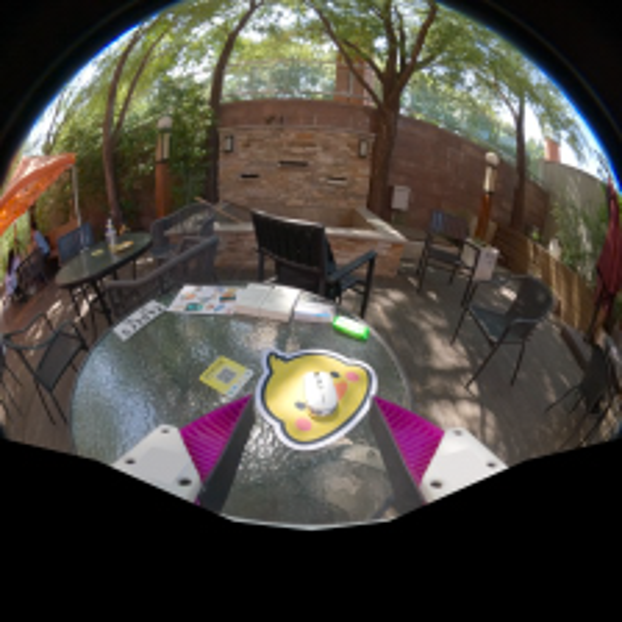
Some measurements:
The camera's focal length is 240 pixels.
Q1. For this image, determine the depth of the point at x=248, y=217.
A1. about 137.0 inches

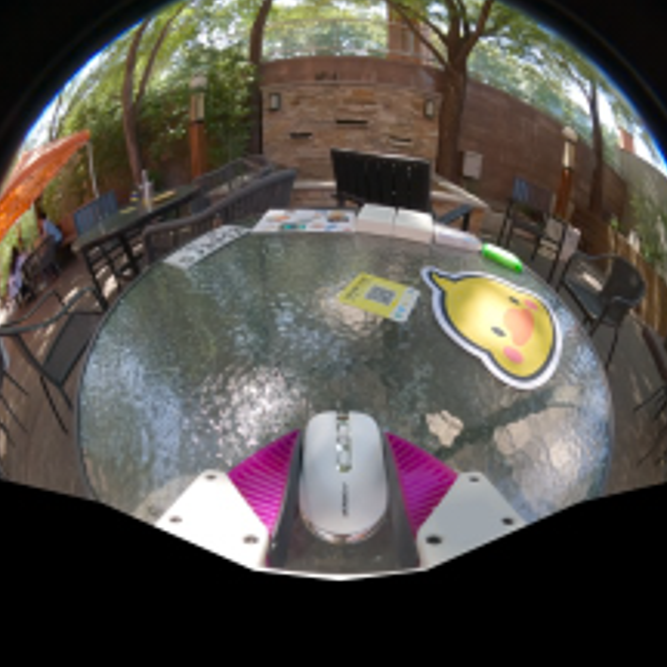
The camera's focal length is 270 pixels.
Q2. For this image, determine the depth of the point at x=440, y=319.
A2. about 12.1 inches

